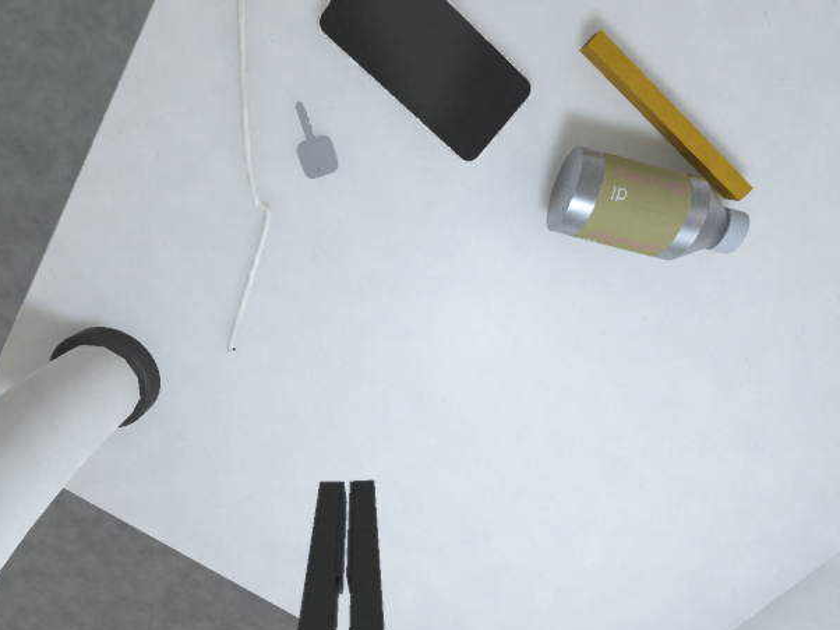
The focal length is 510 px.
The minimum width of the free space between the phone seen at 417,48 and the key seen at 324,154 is 4 centimeters.
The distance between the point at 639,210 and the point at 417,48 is 18 centimeters.
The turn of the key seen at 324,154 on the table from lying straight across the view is 74°.
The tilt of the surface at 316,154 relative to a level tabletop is 0°.
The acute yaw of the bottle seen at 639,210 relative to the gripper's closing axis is 14°.
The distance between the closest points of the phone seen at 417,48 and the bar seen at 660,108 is 4 centimeters.
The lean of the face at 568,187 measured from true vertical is 1°.
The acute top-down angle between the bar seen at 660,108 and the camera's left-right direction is 41°.
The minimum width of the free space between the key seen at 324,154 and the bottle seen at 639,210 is 16 centimeters.
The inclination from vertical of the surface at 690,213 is 79°.
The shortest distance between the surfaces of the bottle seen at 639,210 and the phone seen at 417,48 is 5 centimeters.
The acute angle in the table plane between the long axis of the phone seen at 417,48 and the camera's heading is 51°.
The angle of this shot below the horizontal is 72°.
